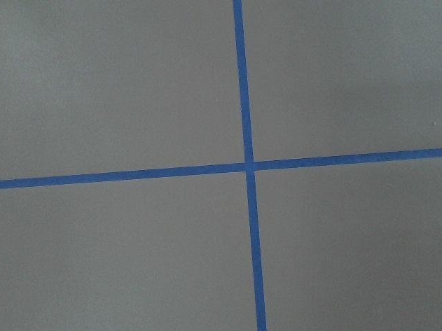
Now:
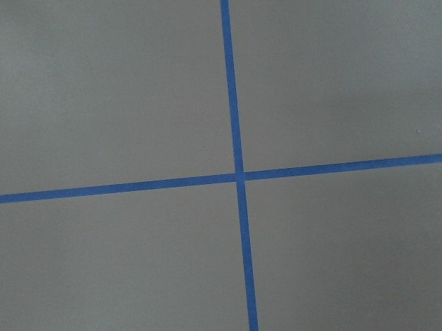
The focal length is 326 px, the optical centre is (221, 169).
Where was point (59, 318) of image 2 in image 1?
[87, 252]
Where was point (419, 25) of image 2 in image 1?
out of view
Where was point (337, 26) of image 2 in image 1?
out of view
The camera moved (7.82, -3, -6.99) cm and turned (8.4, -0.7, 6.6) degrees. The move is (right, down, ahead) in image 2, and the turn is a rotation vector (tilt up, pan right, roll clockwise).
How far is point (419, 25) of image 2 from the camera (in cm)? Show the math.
Match in image 1: out of view, so can't triangulate
Estimated depth: about 45.8 cm
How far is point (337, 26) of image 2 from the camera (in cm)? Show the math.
Match in image 1: out of view, so can't triangulate
Estimated depth: about 46.5 cm
